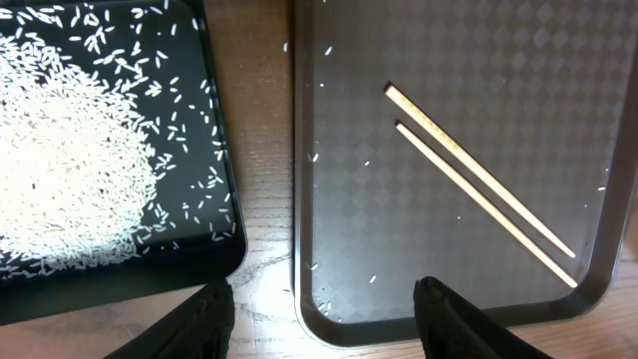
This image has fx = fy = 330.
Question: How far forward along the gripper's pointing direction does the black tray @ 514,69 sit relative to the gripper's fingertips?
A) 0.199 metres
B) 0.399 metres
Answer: A

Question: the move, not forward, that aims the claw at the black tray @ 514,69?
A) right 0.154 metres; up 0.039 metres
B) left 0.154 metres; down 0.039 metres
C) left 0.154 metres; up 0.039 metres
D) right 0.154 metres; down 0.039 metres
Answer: A

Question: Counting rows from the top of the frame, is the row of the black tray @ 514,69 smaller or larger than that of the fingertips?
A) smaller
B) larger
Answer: A

